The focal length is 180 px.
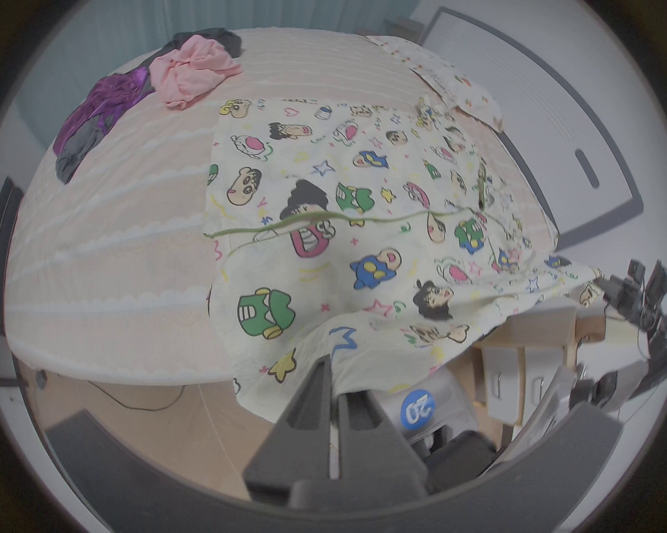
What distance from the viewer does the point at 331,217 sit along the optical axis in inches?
7.05

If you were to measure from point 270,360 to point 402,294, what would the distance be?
0.144m

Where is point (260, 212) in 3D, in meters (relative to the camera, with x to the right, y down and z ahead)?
(-0.070, -0.053, 0.166)

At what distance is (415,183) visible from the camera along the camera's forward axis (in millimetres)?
230

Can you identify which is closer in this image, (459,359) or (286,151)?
(286,151)

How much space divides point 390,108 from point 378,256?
33.2 centimetres

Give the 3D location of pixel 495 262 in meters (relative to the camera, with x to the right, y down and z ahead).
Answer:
(0.261, -0.007, 0.227)

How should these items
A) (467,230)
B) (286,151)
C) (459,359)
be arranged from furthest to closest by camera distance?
(459,359) → (467,230) → (286,151)

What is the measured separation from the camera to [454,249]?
0.218 metres

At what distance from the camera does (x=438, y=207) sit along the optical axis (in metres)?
0.230

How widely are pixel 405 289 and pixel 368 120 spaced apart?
0.938ft

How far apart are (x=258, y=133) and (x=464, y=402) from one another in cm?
72.7

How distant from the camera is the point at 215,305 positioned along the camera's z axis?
5.49 inches

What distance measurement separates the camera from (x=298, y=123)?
0.218 meters

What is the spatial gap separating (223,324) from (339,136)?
27.3cm

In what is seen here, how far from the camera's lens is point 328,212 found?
179 mm

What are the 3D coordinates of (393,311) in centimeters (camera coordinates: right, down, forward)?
(6.2, 4.5, 17.5)

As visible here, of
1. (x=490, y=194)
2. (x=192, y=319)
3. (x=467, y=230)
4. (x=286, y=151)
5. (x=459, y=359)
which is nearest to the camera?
(x=192, y=319)

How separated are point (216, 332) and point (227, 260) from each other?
6.5cm

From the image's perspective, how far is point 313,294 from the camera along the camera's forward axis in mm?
159

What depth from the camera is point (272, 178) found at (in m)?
0.177

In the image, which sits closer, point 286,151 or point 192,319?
point 192,319

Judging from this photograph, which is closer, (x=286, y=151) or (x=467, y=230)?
(x=286, y=151)
